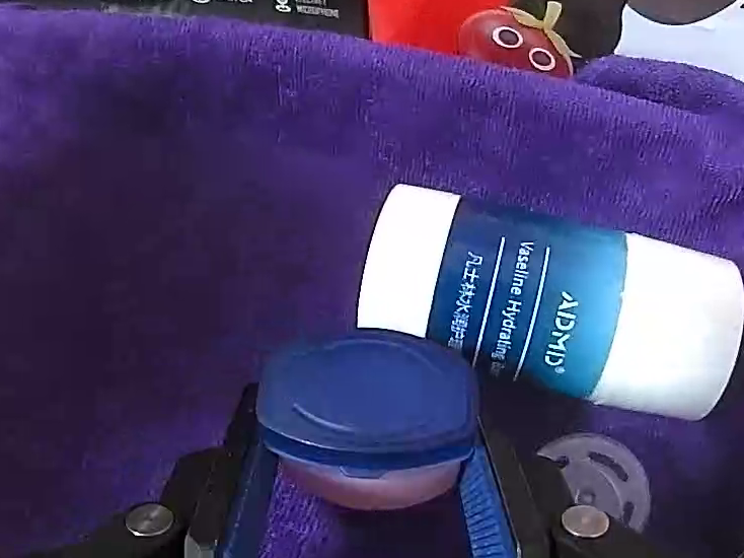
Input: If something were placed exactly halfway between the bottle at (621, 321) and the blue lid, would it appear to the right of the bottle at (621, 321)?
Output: no
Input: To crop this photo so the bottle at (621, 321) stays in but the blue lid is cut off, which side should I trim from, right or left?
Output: left
